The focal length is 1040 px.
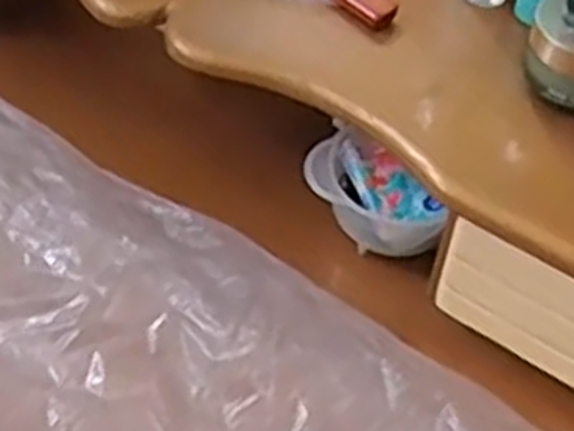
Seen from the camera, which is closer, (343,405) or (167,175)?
(343,405)

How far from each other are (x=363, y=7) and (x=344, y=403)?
25.2cm

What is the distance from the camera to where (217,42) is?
2.207 ft

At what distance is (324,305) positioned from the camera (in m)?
0.665

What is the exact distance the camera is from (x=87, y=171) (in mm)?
740

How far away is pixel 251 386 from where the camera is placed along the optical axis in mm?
635

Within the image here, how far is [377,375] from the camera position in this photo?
2.090 feet

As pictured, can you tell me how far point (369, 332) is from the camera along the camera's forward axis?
0.655m

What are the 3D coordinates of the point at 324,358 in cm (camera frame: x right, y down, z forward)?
(2.2, 8.5, 64.1)

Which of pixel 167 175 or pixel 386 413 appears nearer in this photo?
pixel 386 413

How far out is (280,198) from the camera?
805 mm

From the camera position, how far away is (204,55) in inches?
26.08

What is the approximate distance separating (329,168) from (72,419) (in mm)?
234

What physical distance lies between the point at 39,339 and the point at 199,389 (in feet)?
0.348

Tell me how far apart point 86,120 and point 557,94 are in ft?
1.288

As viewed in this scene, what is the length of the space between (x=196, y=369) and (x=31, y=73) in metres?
0.343

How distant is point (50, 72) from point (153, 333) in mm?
303

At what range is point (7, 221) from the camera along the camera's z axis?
2.318 ft

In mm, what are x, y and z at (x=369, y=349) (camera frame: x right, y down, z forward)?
(48, 79, 640)

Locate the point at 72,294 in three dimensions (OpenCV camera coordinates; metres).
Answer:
(-0.138, 0.051, 0.667)
